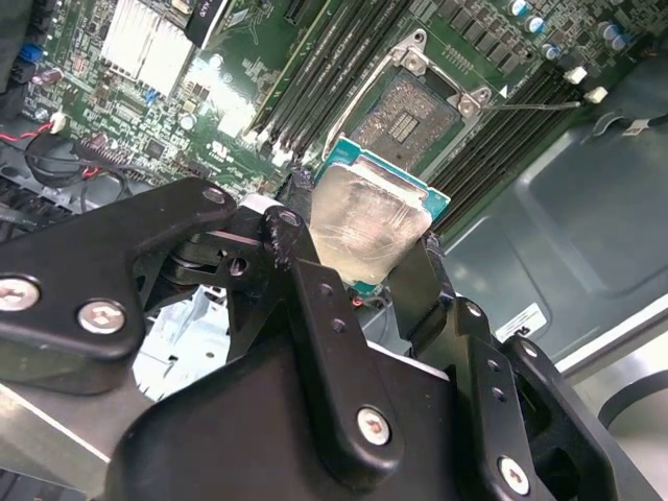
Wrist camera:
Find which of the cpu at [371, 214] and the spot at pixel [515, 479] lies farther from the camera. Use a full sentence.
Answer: Depth comparison of the cpu at [371, 214] and the spot at pixel [515, 479]: the farther is the cpu at [371, 214].
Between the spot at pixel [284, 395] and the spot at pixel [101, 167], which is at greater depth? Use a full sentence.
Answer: From the camera's viewpoint, the farther of the spot at pixel [284, 395] and the spot at pixel [101, 167] is the spot at pixel [101, 167].
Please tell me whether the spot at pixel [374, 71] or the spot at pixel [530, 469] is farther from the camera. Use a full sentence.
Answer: Given the spot at pixel [374, 71] and the spot at pixel [530, 469], the farther one from the lens is the spot at pixel [374, 71].
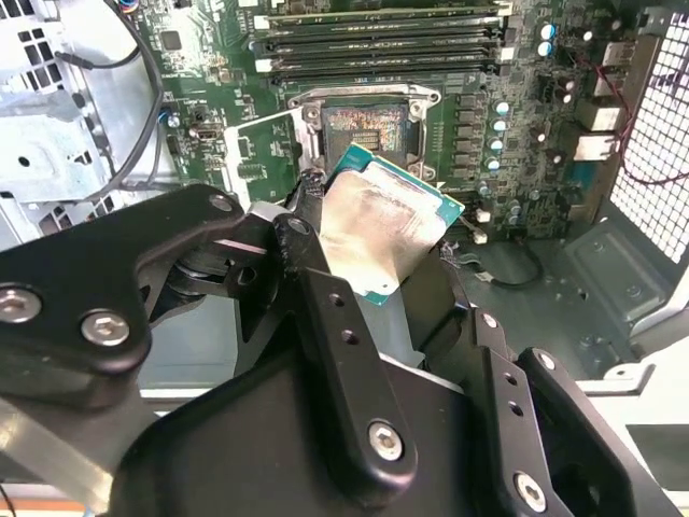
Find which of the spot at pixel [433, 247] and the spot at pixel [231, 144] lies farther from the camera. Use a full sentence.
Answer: Depth comparison of the spot at pixel [433, 247] and the spot at pixel [231, 144]: the farther is the spot at pixel [231, 144].
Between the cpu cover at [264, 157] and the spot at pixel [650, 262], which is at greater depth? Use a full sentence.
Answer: From the camera's viewpoint, the farther of the cpu cover at [264, 157] and the spot at pixel [650, 262] is the cpu cover at [264, 157].
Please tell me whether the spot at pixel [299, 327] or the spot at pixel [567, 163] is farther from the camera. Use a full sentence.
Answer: Given the spot at pixel [299, 327] and the spot at pixel [567, 163], the farther one from the lens is the spot at pixel [567, 163].
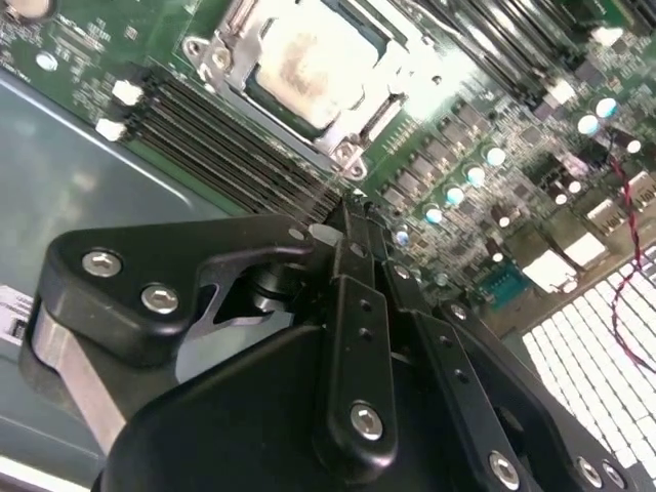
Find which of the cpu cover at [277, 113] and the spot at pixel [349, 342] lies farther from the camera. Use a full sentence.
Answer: Depth comparison of the cpu cover at [277, 113] and the spot at pixel [349, 342]: the farther is the cpu cover at [277, 113].
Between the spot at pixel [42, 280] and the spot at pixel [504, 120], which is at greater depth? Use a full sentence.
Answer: From the camera's viewpoint, the farther of the spot at pixel [42, 280] and the spot at pixel [504, 120] is the spot at pixel [504, 120].
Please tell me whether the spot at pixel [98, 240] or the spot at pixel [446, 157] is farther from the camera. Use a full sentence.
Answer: Given the spot at pixel [98, 240] and the spot at pixel [446, 157], the farther one from the lens is the spot at pixel [446, 157].
